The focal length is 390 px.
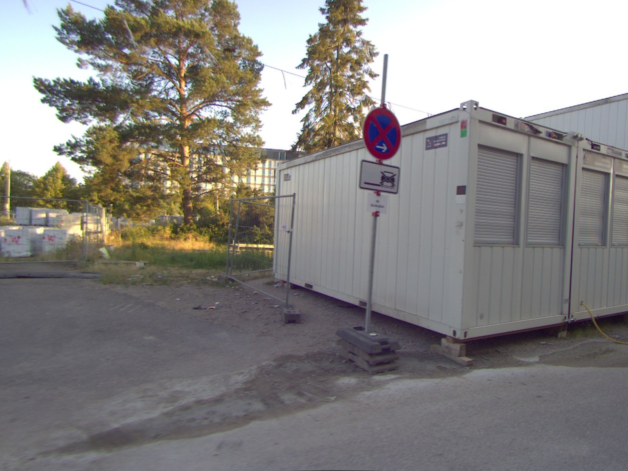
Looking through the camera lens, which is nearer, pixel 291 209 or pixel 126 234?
pixel 291 209

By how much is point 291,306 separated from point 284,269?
83 cm

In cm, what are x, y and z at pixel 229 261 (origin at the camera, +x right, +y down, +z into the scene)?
(-255, 77, 1185)

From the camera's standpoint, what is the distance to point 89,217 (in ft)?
70.0

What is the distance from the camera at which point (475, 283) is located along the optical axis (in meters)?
4.76

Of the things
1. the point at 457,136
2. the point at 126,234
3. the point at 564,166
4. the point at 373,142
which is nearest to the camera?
the point at 457,136

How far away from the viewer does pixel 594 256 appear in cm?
620

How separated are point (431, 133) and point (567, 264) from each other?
3.37 m

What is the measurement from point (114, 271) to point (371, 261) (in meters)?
7.09

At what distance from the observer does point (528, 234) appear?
17.6ft

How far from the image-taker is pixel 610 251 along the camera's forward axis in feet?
21.3

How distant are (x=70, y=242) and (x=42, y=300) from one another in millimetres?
8844

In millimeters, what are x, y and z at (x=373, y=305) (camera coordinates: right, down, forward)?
(805, 916, 5194)

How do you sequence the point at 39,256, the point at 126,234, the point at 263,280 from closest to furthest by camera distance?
the point at 263,280
the point at 39,256
the point at 126,234

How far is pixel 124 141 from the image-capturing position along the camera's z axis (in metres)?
20.6

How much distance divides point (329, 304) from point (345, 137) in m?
2.92

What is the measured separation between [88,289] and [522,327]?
7841mm

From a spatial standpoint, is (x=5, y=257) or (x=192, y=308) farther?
(x=5, y=257)

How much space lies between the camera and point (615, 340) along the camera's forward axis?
603 cm

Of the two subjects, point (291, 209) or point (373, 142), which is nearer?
point (373, 142)

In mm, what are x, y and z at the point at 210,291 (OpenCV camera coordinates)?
(-2148, 1116, 8195)

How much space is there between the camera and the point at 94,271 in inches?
401

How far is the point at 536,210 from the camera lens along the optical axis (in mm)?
5416
